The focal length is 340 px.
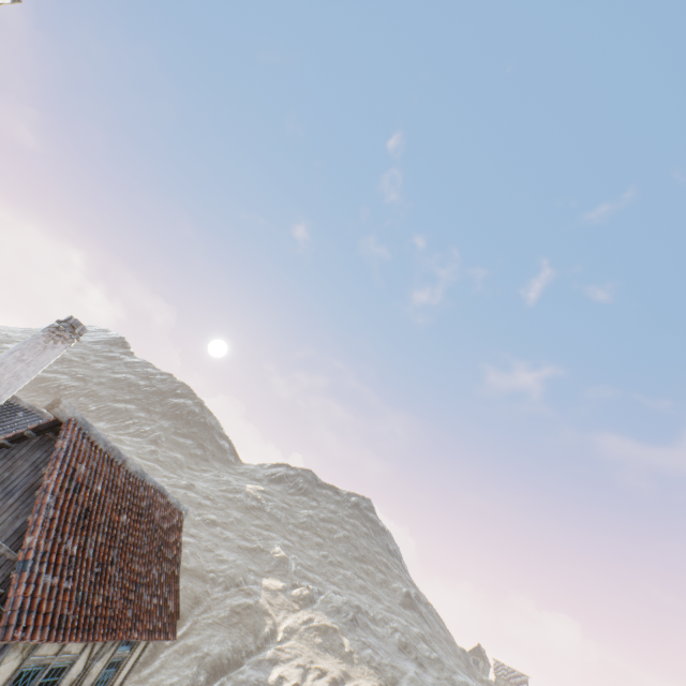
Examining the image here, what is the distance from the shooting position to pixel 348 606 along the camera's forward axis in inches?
2090

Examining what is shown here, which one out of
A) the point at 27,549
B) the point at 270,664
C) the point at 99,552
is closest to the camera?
the point at 27,549

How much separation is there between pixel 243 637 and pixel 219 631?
9.54 ft

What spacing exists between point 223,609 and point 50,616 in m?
41.0

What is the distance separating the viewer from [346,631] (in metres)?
46.6

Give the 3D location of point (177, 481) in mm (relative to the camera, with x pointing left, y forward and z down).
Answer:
(33344, 69062, 27949)

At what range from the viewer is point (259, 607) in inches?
1620

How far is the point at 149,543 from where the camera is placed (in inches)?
400

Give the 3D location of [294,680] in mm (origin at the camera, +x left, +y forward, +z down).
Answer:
(4594, 32312, 31757)

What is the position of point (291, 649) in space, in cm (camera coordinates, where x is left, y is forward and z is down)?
(564, 3722, 3321)

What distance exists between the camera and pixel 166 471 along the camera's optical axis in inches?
2968

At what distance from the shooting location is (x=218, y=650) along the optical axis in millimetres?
31609

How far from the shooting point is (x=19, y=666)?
6004mm

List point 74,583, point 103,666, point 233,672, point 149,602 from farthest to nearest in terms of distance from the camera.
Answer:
point 233,672
point 149,602
point 103,666
point 74,583

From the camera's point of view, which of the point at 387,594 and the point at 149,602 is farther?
the point at 387,594

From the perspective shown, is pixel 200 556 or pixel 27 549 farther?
pixel 200 556

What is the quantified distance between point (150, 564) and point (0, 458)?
521cm

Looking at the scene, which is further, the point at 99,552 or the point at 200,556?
the point at 200,556

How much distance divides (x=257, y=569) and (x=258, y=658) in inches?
847

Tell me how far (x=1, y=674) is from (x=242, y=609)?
137ft

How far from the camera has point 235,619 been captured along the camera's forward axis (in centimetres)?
3694

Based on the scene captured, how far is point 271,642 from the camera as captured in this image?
1476 inches

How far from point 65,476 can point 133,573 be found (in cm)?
384
